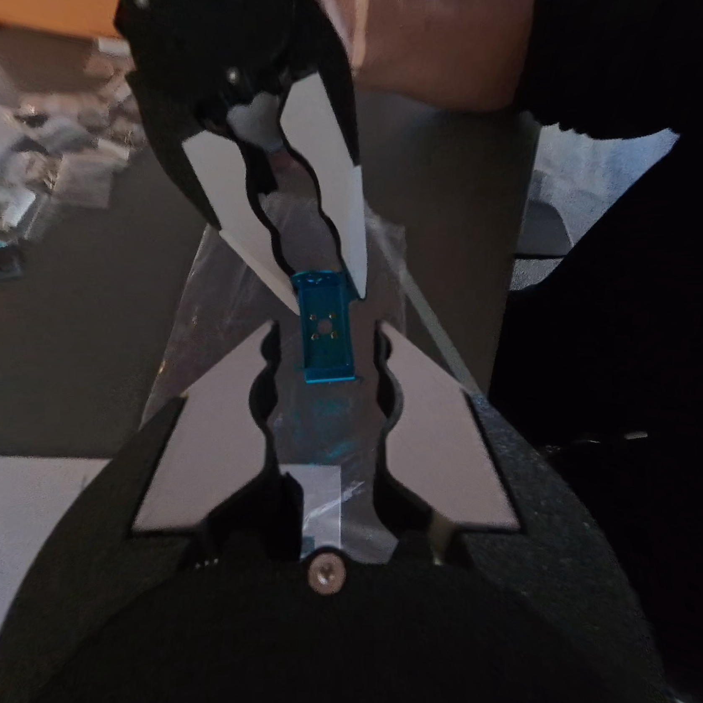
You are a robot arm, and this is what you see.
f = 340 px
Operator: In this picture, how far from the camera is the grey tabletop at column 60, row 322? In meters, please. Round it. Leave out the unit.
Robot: 0.23
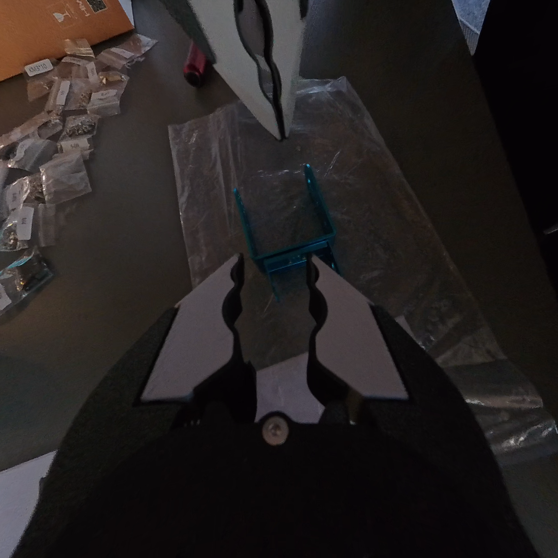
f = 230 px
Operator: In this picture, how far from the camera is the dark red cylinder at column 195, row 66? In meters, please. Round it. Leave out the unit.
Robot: 0.23
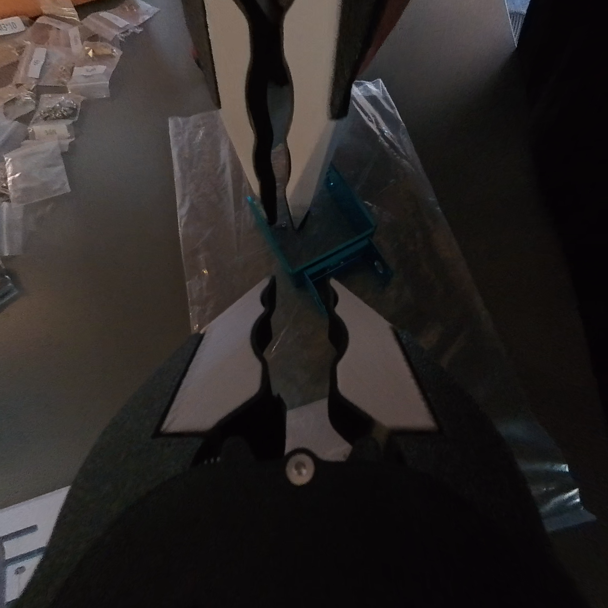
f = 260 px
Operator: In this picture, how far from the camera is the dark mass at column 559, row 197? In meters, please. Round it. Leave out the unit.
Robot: 0.16
